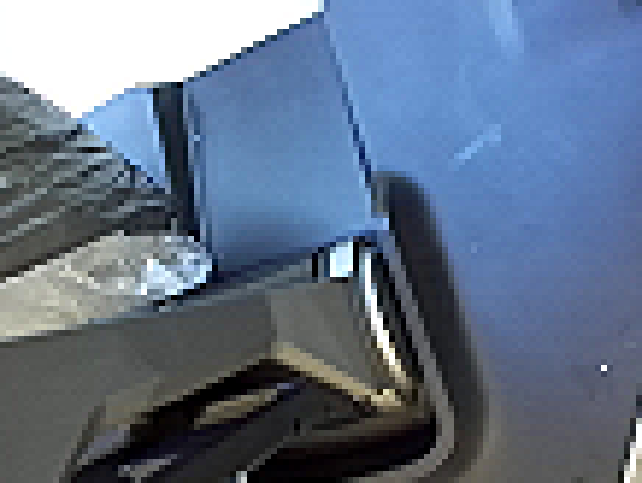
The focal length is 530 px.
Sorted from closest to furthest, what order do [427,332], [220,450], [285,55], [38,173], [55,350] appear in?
[55,350] < [220,450] < [38,173] < [427,332] < [285,55]

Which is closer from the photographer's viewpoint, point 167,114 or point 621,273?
point 621,273

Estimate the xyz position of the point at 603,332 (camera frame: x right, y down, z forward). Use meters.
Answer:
(0.182, 0.059, 0.334)

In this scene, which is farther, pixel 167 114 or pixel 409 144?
pixel 167 114

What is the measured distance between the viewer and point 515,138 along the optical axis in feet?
1.285

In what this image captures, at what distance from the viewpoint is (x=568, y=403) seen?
0.335 meters

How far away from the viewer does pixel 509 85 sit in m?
0.400

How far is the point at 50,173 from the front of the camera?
30.7 centimetres

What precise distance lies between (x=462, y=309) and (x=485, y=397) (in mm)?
64

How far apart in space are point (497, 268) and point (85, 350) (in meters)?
0.291

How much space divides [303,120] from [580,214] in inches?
10.31

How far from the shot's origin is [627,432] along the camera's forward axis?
0.318 meters

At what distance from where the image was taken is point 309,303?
279mm

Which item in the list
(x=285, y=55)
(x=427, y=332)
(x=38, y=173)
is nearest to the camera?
(x=38, y=173)

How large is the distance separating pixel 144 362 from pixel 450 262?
27.1 centimetres

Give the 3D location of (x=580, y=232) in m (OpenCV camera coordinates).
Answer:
(0.176, -0.006, 0.354)

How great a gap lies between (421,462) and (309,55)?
0.367m

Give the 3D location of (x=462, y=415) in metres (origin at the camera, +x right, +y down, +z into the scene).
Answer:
(0.096, 0.118, 0.356)

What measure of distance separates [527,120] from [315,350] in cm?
24.5

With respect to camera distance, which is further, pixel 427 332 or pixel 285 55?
pixel 285 55

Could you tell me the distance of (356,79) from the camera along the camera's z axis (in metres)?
0.463

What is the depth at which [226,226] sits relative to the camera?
536 millimetres

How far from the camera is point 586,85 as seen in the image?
0.376 metres
